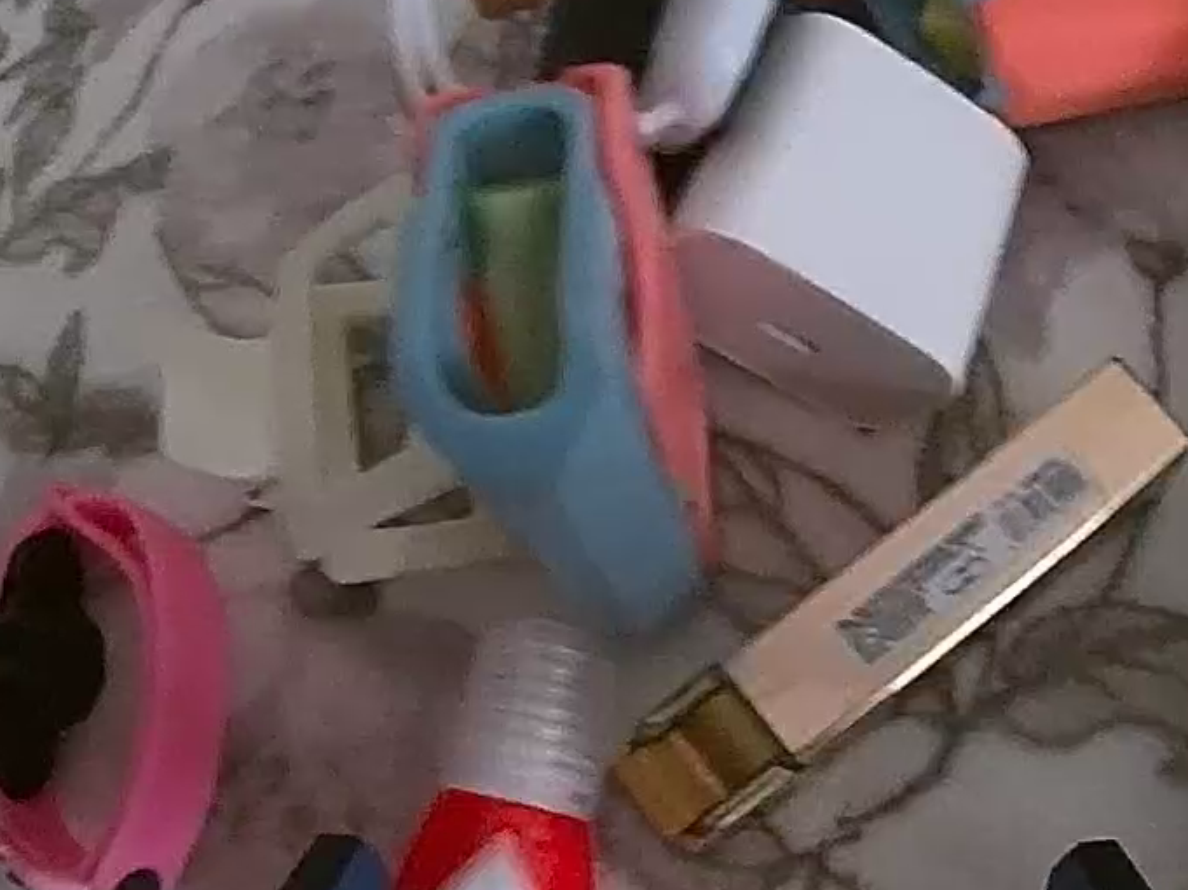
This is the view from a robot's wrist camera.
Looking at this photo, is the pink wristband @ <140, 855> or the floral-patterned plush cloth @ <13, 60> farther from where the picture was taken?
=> The floral-patterned plush cloth
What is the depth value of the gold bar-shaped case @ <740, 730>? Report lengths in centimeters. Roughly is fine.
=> Around 12 cm
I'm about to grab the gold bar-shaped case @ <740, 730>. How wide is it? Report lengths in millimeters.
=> Around 15 mm
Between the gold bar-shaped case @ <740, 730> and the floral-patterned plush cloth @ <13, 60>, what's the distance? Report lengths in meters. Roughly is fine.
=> Around 0.25 m
